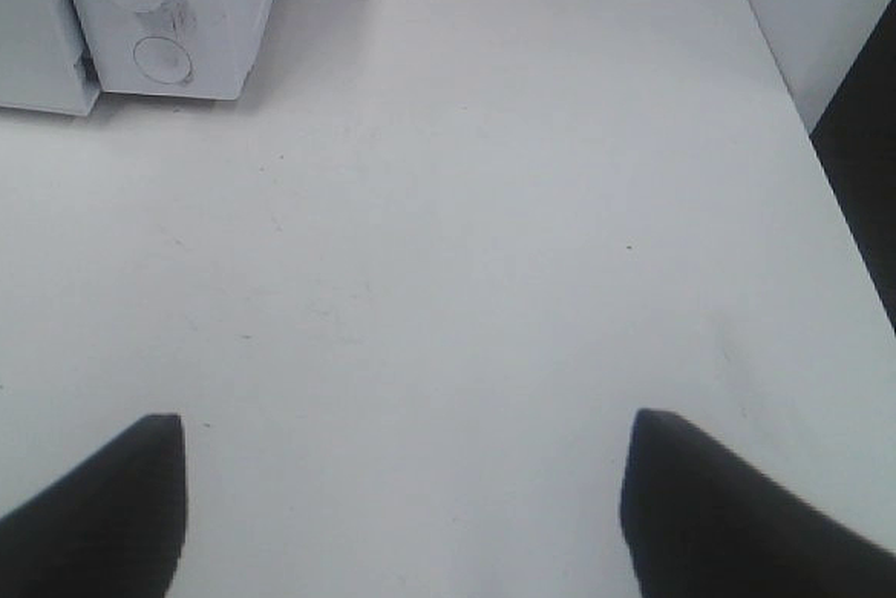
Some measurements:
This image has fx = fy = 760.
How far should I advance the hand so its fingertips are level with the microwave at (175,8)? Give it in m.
That'd be 0.392 m.
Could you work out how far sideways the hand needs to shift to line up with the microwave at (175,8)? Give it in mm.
131 mm to the left to line up with the microwave at (175,8).
